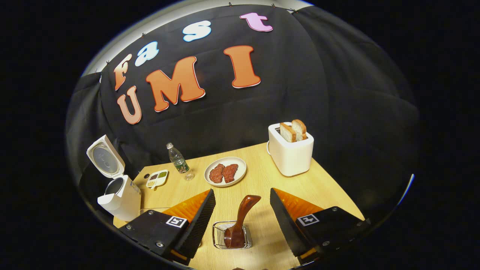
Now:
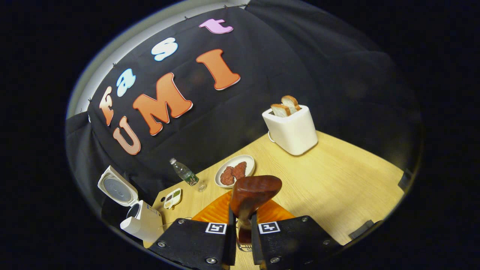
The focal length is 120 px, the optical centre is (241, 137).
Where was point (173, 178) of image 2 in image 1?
[163, 156]
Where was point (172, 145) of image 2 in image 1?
[172, 126]
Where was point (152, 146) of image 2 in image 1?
[152, 121]
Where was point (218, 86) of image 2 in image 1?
[236, 83]
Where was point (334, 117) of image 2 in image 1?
[333, 145]
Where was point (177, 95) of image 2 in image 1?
[192, 80]
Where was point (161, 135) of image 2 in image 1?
[165, 113]
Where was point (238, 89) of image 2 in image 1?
[254, 93]
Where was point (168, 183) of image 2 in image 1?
[156, 159]
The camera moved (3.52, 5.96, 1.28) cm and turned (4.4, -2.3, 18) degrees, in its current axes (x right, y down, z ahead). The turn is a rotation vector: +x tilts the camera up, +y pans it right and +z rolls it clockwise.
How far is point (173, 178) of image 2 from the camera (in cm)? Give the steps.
Same point in image 1: (163, 156)
Lens distortion: too large to triangulate
Estimated depth ~ 80.2 cm
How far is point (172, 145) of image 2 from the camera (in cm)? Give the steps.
Same point in image 1: (172, 126)
Lens distortion: too large to triangulate
Estimated depth ~ 68.8 cm
